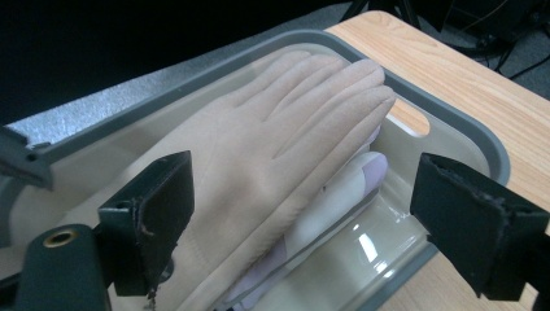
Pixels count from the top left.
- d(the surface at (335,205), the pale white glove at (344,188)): 1.3 centimeters
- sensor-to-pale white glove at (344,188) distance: 17.9 centimeters
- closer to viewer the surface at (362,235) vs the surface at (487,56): The surface at (362,235)
